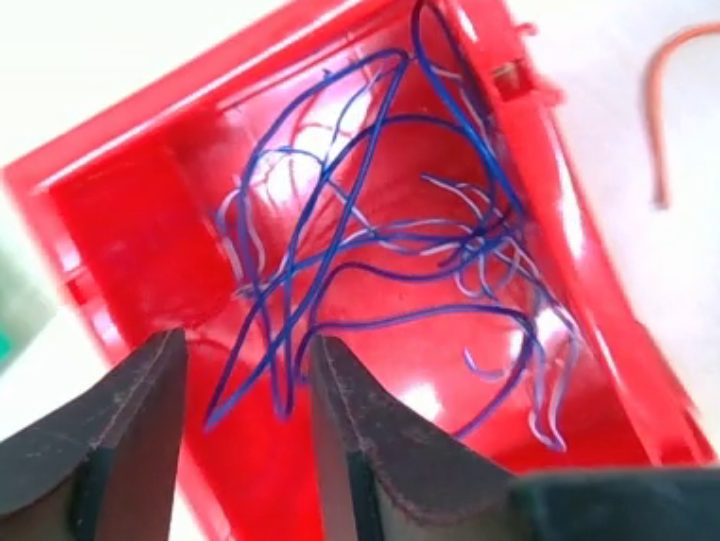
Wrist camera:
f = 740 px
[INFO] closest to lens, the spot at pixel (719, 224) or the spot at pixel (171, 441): spot at pixel (171, 441)
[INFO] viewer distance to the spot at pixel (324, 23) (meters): 0.15
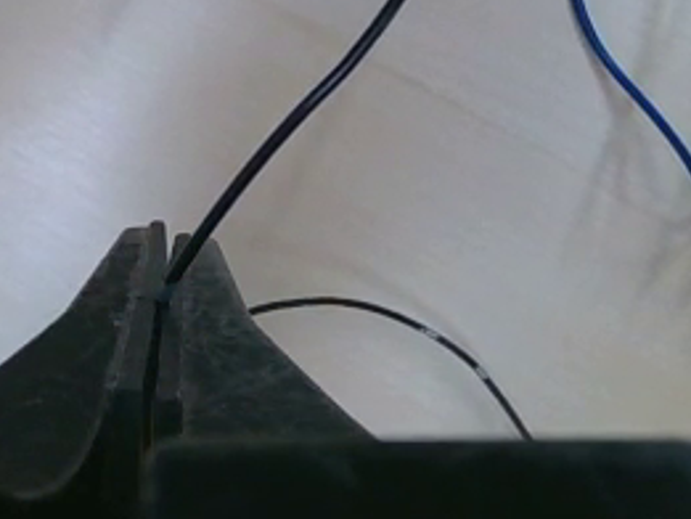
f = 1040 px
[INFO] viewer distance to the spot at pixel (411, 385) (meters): 0.22
